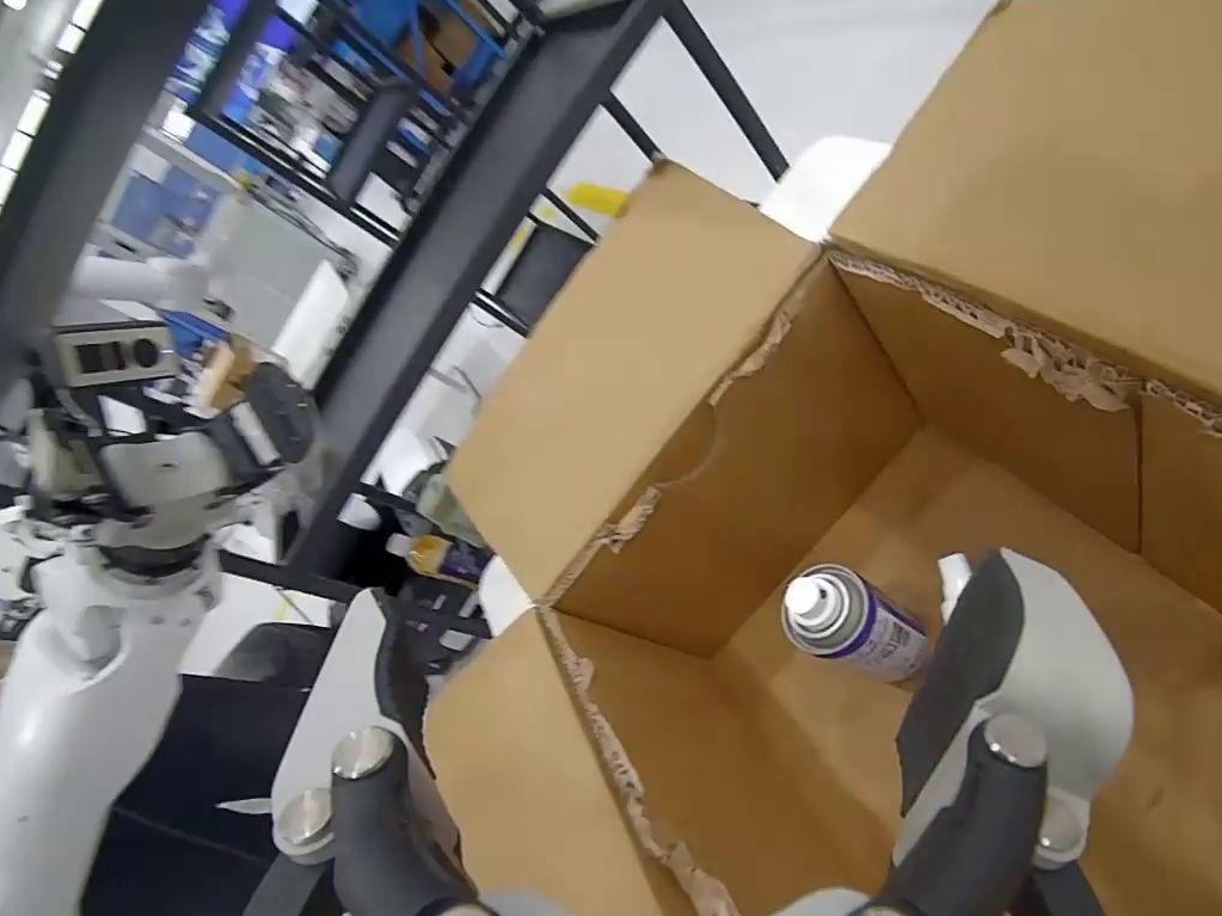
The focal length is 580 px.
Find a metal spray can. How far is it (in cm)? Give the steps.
Position in the image: (853, 622)
Opposite edges: (832, 661), (878, 589)
Span in the image = √((878 − 832)² + (661 − 589)²) = 85 px
Actual span ≈ 3.9 cm
Depth = focal length × actual span ÷ span in the image = 580 × 3.9 ÷ 85 = 26.6 cm
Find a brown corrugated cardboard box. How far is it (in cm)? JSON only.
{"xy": [1150, 200], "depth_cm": 17.0}
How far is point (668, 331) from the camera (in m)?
0.303
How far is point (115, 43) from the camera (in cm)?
38.2
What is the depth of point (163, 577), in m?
0.362
